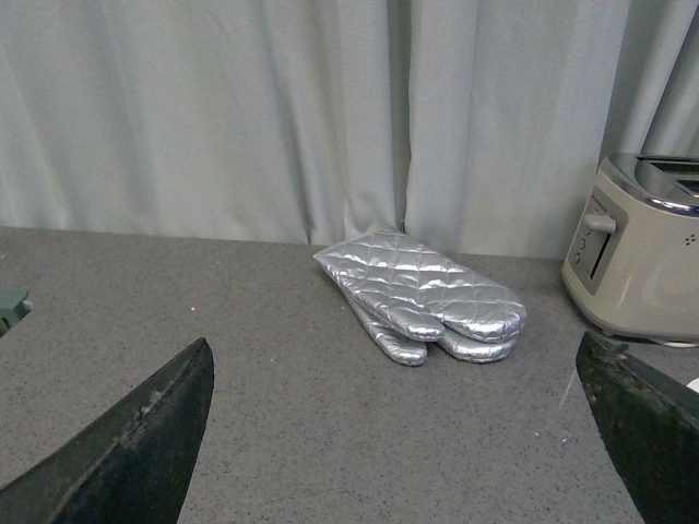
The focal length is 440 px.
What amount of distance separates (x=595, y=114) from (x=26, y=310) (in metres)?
0.770

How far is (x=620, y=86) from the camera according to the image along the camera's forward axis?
0.555 meters

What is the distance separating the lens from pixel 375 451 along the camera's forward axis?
0.393 metres

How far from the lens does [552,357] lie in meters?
0.504

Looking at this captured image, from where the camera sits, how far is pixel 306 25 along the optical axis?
538 millimetres

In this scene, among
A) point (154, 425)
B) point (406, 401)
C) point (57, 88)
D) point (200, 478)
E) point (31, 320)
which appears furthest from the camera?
point (57, 88)

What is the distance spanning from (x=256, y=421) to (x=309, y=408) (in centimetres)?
5.3

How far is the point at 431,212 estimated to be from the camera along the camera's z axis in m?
0.641

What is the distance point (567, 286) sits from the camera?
23.37 inches

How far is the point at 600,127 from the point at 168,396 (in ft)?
2.092

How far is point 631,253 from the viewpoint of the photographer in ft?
1.554

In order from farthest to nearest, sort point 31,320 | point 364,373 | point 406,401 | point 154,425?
point 31,320 > point 364,373 > point 406,401 > point 154,425

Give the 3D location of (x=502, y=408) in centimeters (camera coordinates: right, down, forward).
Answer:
(15.5, 14.2, 43.8)

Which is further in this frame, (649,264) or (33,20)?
(33,20)

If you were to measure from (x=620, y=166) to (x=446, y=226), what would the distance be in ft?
0.776

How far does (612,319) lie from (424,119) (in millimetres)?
335

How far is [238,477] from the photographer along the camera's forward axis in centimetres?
36.9

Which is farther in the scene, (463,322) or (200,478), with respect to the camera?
(463,322)

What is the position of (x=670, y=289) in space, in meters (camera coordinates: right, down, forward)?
(0.353, 0.023, 0.475)

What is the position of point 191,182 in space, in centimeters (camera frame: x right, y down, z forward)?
(-23.9, -13.0, 65.8)

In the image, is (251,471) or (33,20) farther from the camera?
(33,20)

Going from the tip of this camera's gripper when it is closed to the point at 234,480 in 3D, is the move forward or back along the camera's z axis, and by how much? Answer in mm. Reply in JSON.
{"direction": "forward", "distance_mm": 264}

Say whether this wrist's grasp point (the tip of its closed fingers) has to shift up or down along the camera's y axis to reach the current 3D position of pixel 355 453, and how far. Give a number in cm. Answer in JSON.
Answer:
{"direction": "down", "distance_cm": 14.8}

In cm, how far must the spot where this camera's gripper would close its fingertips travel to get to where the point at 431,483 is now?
31.9

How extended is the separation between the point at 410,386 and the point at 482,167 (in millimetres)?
335

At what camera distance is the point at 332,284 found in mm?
613

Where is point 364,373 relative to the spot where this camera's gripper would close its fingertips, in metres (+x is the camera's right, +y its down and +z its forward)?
(0.006, 0.096, 0.372)
